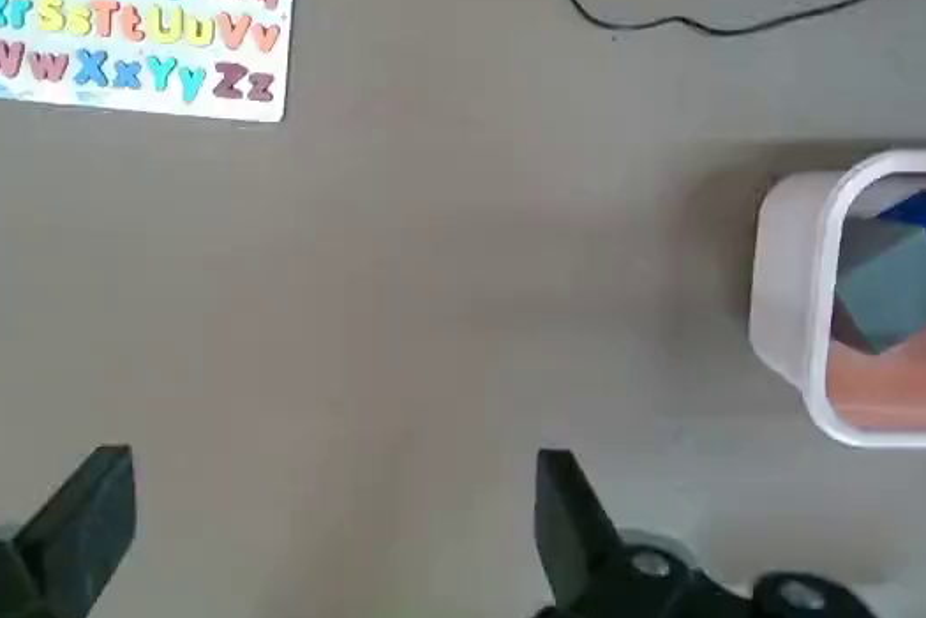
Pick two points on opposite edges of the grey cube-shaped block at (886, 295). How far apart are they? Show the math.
True size ≈ 10.9 cm
Opposite edges: (881, 351), (893, 223)
Apparent size = √((893 − 881)² + (351 − 223)²) = 129 px
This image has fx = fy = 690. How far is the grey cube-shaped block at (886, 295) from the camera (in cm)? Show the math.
Distance from the camera = focal length × true size / apparent size = 690 × 10.9 / 129 = 58.3 cm
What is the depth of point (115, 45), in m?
0.64
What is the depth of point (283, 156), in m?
0.65
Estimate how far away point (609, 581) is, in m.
0.09
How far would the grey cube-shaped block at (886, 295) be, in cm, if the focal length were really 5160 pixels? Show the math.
Distance from the camera = focal length × true size / apparent size = 5160 × 10.9 / 129 = 436.0 cm
